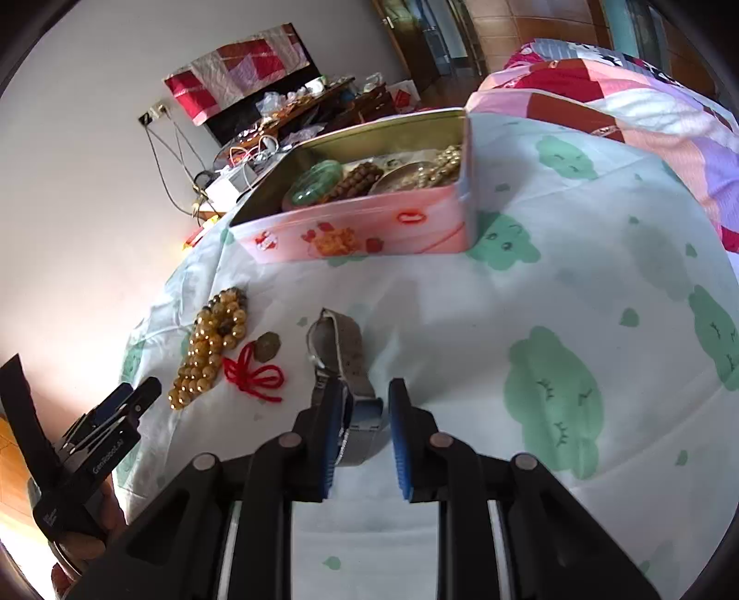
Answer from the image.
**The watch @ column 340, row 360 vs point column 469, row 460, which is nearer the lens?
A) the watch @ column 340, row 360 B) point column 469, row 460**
B)

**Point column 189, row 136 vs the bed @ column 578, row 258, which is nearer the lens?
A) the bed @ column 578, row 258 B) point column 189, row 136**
A)

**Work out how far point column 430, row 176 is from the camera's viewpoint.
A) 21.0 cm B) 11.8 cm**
A)

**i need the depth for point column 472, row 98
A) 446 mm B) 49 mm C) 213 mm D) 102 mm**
A)

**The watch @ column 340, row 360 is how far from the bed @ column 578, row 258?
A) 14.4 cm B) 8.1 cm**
A)

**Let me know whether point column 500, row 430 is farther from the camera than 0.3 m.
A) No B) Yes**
A)

